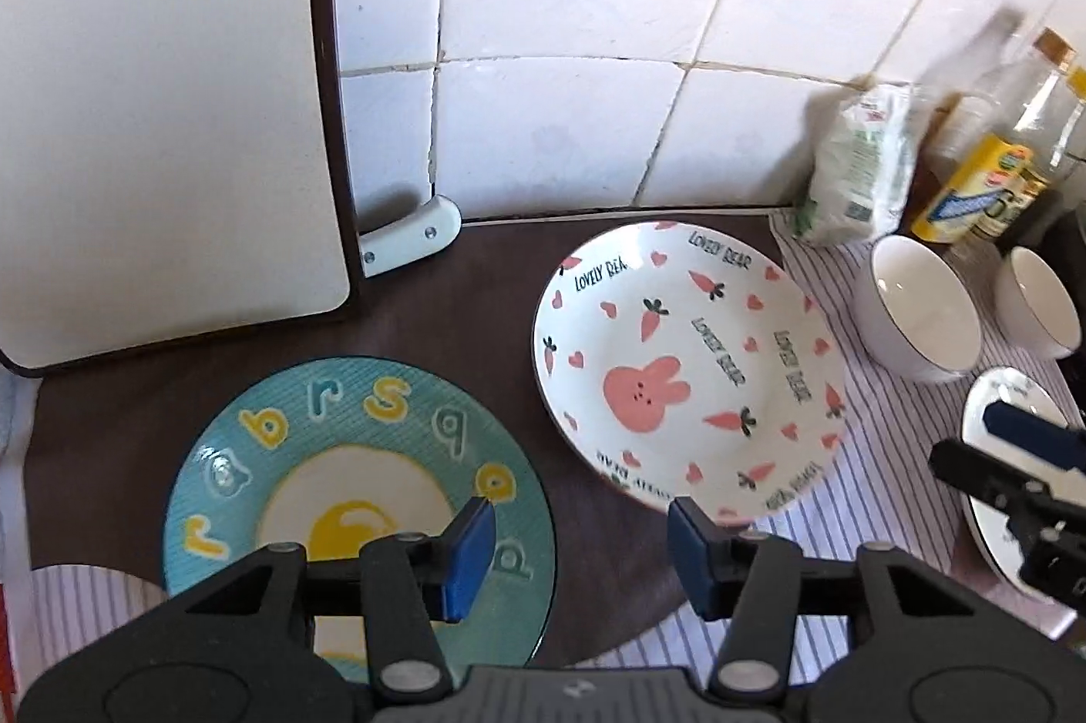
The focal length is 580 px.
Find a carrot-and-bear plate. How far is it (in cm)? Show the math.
Location: (686, 368)
Endpoints: (556, 272), (824, 469)
Size in the image = √((824 - 556)² + (469 - 272)²) = 333 px
Actual size ≈ 19.6 cm
Distance from the camera = focal length · actual size / size in the image = 580 · 19.6 / 333 = 34.1 cm
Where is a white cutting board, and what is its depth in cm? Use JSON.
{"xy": [142, 190], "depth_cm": 20.6}
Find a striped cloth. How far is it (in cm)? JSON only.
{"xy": [879, 490], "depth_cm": 35.1}
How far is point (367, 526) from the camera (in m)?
0.274
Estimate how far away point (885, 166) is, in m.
0.384
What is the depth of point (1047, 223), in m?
0.524
